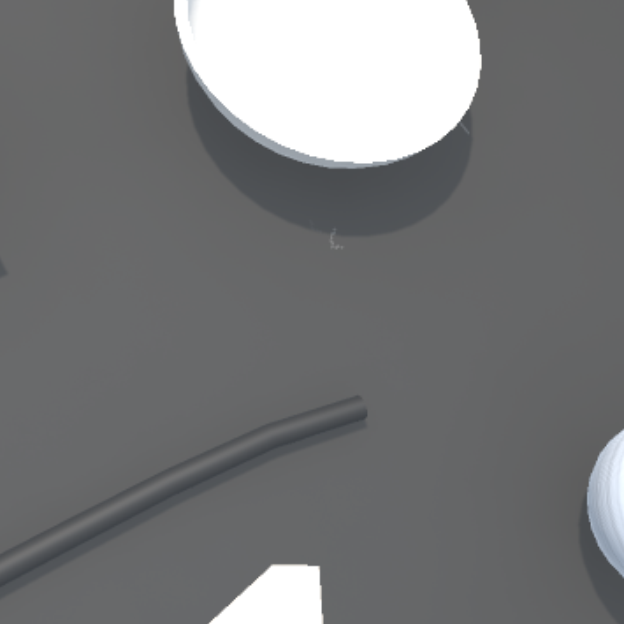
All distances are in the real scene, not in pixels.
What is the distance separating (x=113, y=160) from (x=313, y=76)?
5.9 cm

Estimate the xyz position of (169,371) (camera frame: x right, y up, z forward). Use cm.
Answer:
(-3.2, -1.4, 18.4)

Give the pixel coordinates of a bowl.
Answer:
(326, 32)

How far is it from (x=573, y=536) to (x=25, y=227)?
0.149 meters

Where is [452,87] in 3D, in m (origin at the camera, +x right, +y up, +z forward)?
(0.037, 0.059, 0.213)

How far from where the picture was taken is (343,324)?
0.200 meters

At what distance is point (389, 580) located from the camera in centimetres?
18.2

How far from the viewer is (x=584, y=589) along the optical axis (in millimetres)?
194

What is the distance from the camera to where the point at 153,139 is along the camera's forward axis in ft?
0.665

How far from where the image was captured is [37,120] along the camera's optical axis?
196 mm

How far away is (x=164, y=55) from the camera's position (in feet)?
0.695

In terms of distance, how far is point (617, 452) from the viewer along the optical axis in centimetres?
18.2

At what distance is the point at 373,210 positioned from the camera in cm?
21.4
